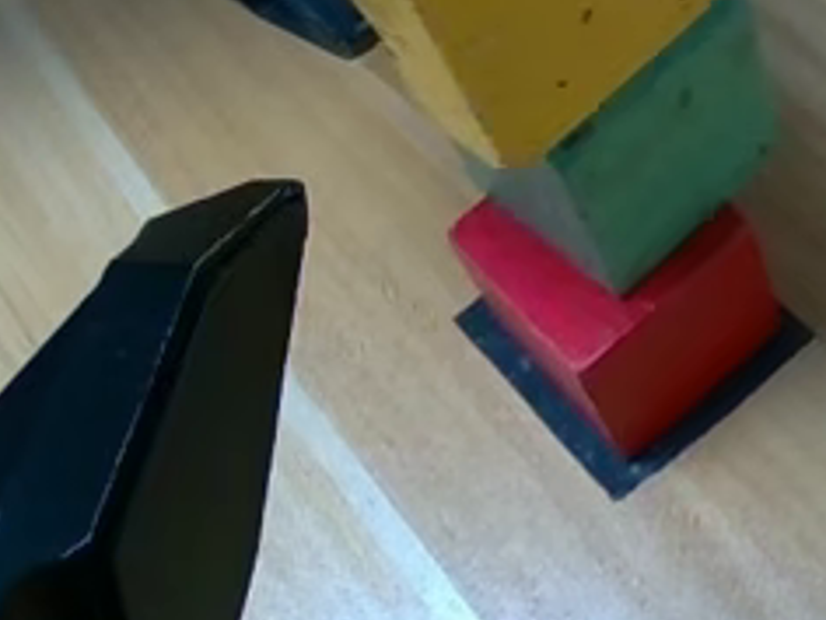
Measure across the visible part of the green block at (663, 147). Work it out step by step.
Real size ≈ 4.4 cm
Edge pixels: (541, 229), (769, 78)
Size in the image = √((769 − 541)² + (229 − 78)²) = 273 px
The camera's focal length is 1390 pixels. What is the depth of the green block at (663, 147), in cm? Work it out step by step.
Distance = focal length × real size / size in the image = 1390 × 4.4 / 273 = 22.4 cm
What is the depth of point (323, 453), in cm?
27.1
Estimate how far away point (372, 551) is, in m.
0.257
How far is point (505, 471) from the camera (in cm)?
26.0
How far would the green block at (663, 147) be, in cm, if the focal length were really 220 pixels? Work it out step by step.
Distance = focal length × real size / size in the image = 220 × 4.4 / 273 = 3.5 cm
